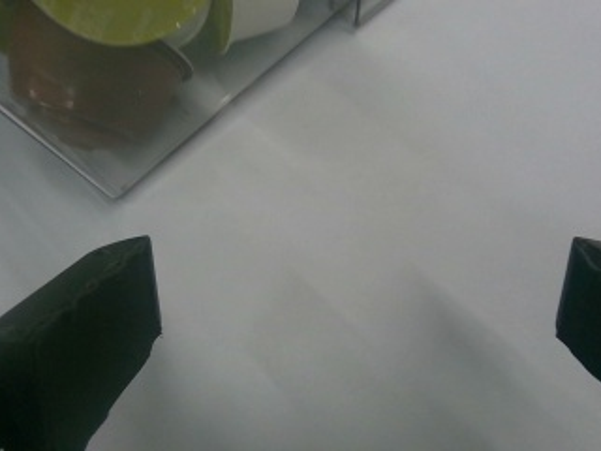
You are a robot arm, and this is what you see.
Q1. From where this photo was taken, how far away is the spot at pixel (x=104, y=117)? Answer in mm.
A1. 120 mm

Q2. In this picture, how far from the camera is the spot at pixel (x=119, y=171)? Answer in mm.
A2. 147 mm

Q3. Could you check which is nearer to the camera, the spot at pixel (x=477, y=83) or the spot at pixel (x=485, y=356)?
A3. the spot at pixel (x=485, y=356)

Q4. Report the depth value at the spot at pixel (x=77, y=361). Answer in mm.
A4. 65 mm

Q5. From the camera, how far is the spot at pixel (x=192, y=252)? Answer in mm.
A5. 135 mm

